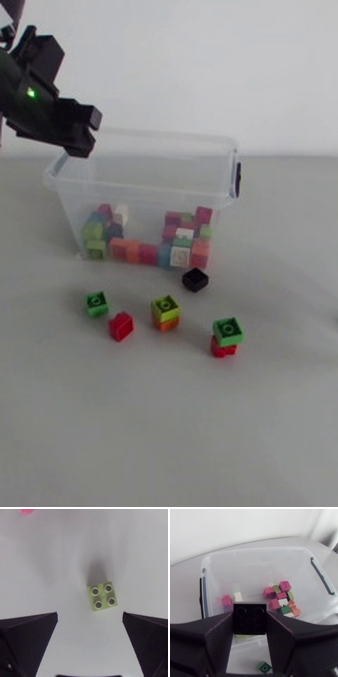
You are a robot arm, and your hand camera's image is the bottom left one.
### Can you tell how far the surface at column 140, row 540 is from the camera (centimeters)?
About 14.8 centimeters from the camera.

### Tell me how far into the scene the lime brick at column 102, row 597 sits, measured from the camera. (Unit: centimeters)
12.6 centimeters or so.

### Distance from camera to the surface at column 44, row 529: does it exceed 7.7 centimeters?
Yes.

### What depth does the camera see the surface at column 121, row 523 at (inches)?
It's roughly 5.9 inches from the lens.

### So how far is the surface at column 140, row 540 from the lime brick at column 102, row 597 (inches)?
My estimate is 4.8 inches.

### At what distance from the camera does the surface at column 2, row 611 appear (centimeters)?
It's roughly 14.6 centimeters from the lens.

